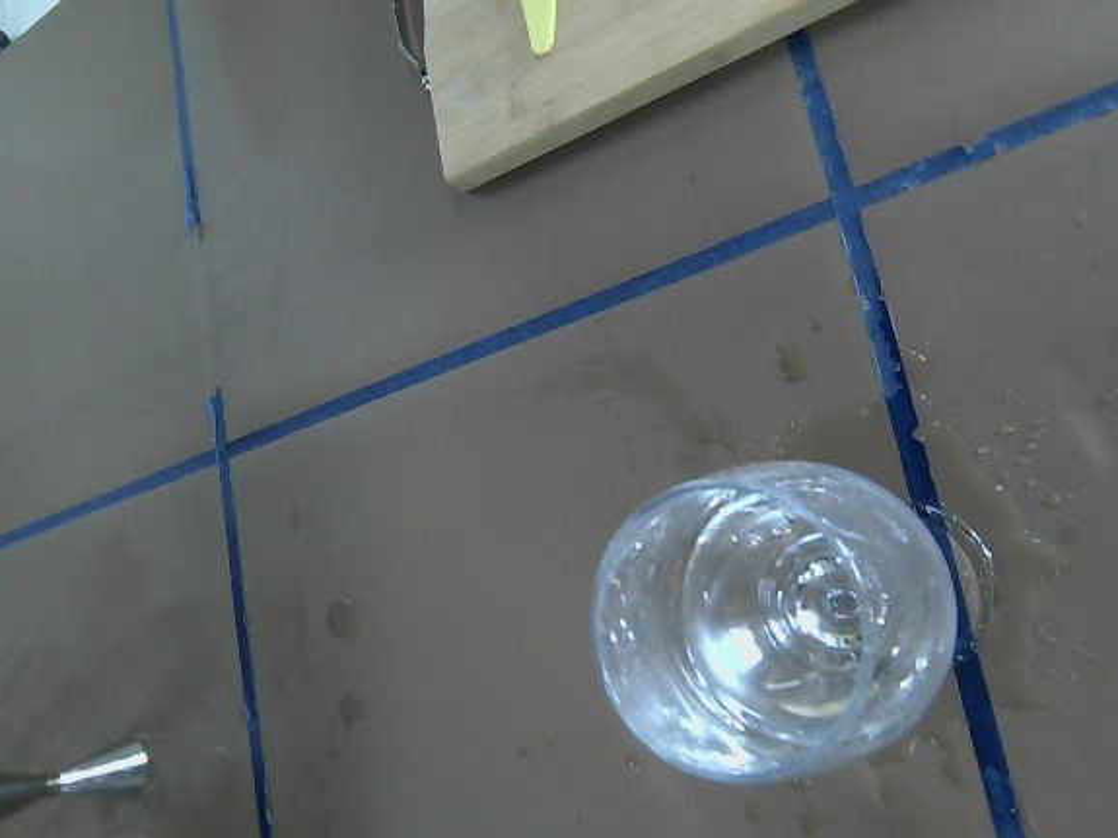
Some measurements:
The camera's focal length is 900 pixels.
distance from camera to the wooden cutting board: 456 mm.
